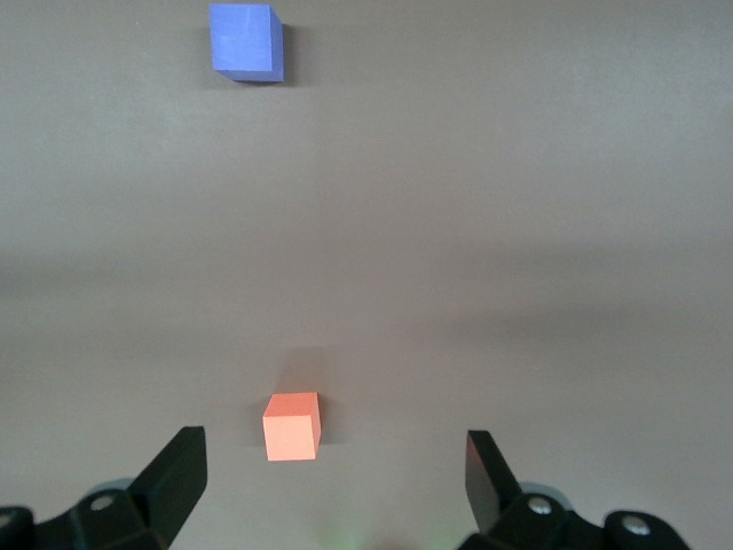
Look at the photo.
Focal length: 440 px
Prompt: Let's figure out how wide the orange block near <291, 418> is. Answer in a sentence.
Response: My estimate is 7.1 cm.

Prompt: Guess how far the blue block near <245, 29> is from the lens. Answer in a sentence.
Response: It's 43.4 cm away.

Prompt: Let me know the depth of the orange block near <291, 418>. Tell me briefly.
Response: Roughly 54.5 cm from the viewpoint.

